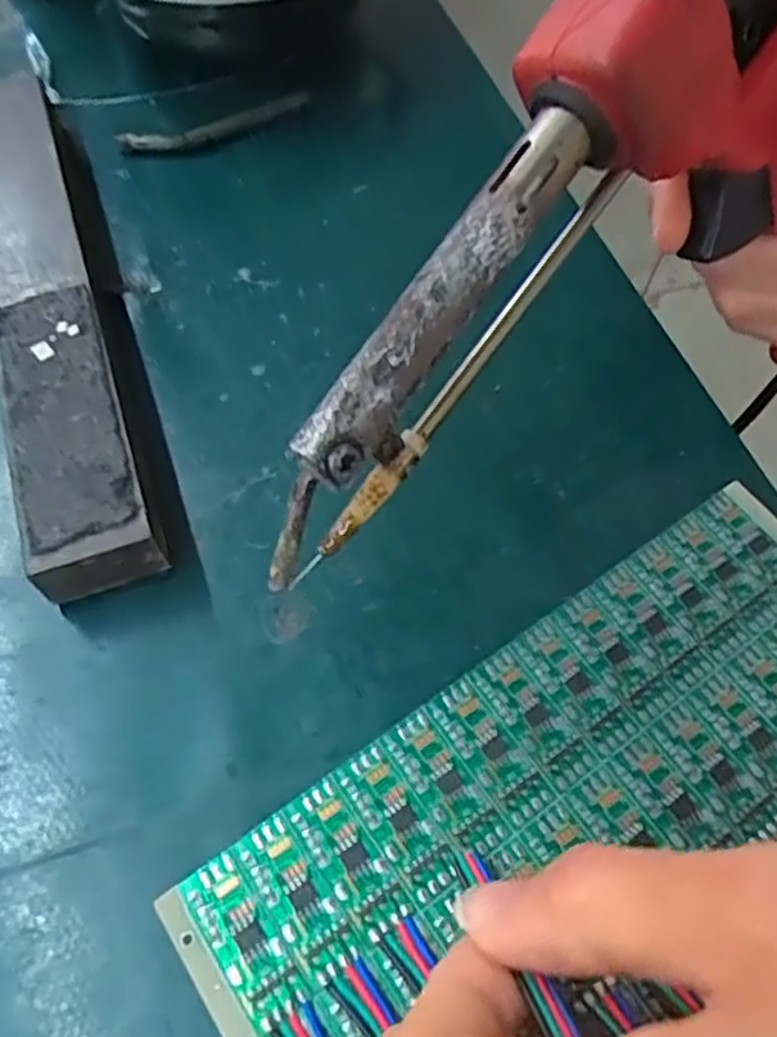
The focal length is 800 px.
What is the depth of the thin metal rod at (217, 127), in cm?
28.1
